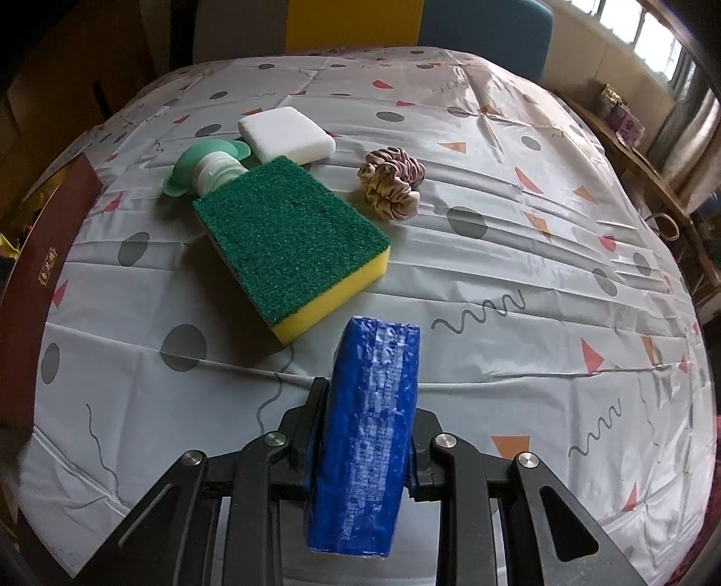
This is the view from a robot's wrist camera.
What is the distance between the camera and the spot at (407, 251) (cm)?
16.3 centimetres.
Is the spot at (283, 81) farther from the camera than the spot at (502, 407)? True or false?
True.
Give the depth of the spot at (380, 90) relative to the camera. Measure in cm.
28.9 centimetres.
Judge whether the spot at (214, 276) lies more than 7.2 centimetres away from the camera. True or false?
True.
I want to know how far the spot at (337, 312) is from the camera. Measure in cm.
14.3 centimetres.
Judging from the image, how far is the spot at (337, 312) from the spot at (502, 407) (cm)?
10.1 centimetres.
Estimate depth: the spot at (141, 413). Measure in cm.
10.6 centimetres.
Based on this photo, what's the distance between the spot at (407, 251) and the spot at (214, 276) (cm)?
11.6 centimetres.
